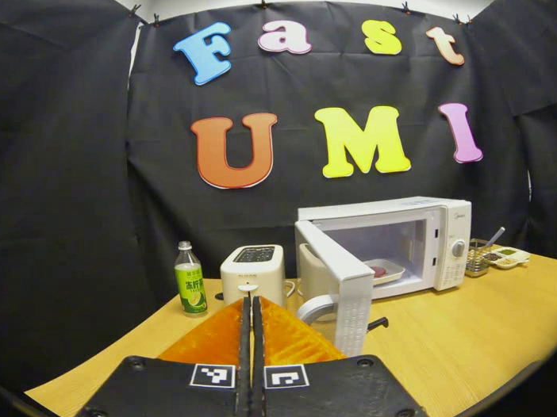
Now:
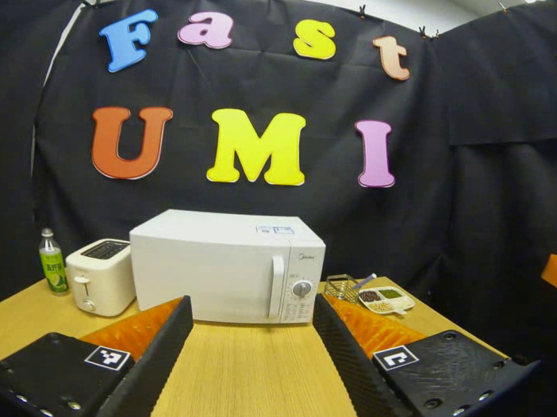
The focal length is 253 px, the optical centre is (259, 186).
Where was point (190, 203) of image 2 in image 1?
[313, 201]
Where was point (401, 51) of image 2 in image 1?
[450, 39]
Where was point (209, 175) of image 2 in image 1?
[326, 172]
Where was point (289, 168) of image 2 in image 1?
[395, 155]
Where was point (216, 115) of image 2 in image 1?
[318, 115]
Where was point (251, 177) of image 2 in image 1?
[364, 168]
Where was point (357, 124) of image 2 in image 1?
[440, 108]
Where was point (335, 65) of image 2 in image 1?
[405, 58]
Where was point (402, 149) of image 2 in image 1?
[479, 125]
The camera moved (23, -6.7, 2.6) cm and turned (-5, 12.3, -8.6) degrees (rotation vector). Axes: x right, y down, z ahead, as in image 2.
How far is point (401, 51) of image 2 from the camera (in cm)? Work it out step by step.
Match in image 1: (450, 39)
Lens distortion: too large to triangulate
Depth by eye: about 89.3 cm
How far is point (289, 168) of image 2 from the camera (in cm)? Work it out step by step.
Match in image 1: (395, 155)
Lens distortion: too large to triangulate
Depth by eye: about 86.8 cm
